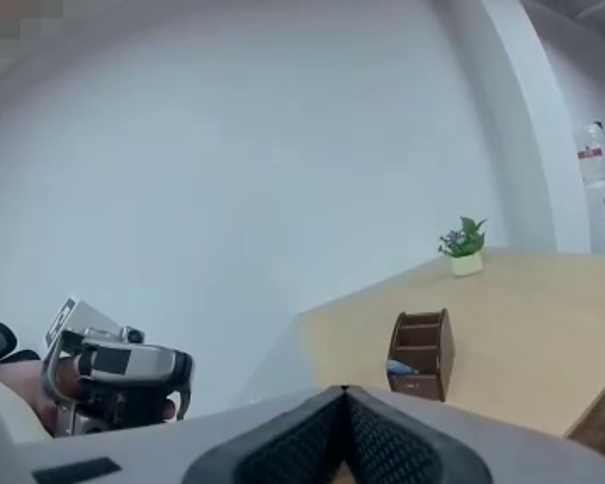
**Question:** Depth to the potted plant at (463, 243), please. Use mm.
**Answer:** around 851 mm

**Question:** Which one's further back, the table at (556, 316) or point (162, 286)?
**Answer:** point (162, 286)

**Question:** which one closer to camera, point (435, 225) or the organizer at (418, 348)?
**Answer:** the organizer at (418, 348)

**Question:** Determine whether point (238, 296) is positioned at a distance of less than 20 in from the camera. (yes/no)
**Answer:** no

